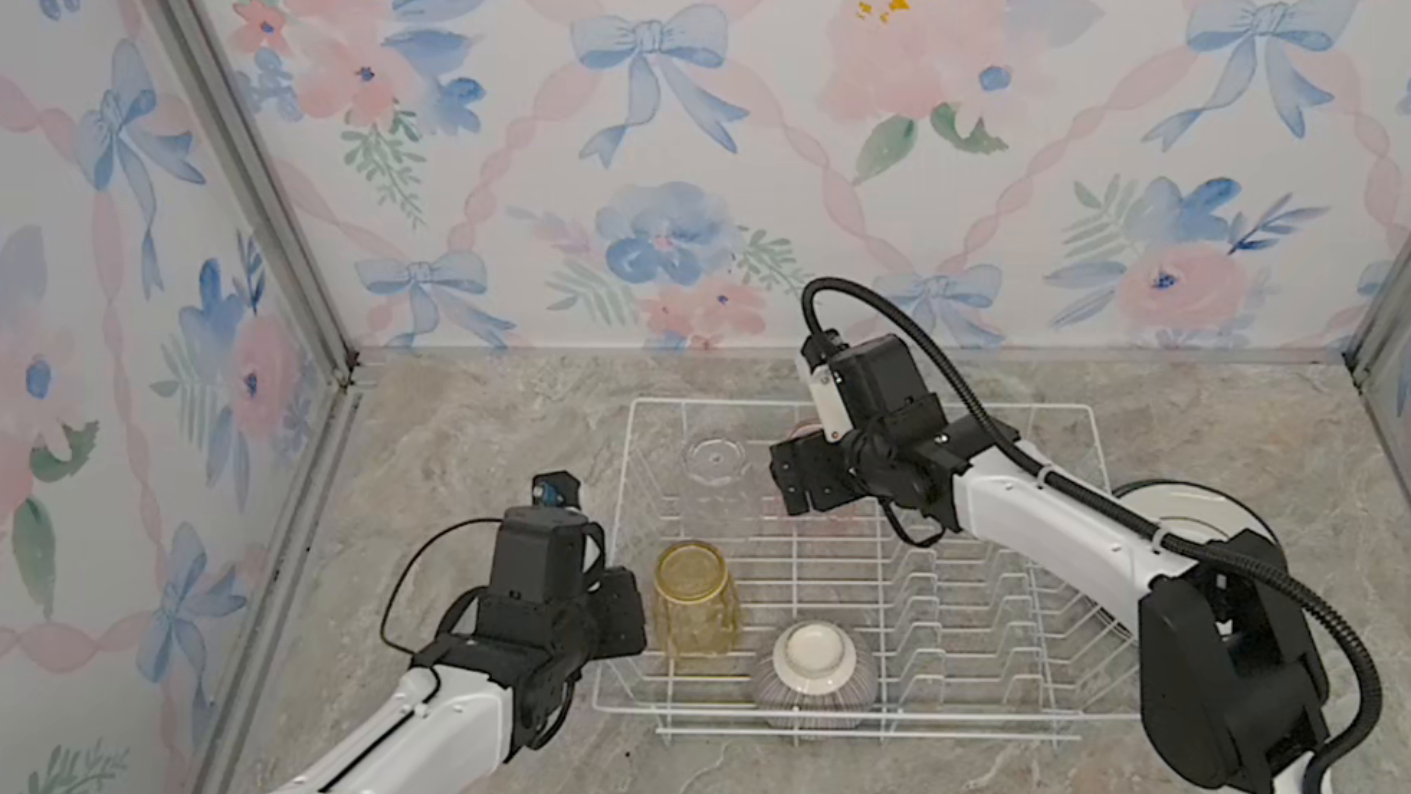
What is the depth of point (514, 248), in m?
1.149
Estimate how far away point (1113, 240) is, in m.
1.151
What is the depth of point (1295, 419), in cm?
117.8
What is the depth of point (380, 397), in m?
1.203
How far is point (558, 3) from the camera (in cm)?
94.9
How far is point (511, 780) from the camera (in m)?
0.917
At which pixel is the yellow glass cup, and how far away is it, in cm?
(698, 616), 92.2 cm
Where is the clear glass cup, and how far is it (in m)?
(712, 449), 1.006 m
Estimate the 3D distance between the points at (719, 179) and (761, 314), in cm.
18.7
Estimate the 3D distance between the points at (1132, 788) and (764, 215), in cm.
66.1
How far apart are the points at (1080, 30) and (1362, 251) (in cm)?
43.0
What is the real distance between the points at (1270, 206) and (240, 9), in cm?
101.0
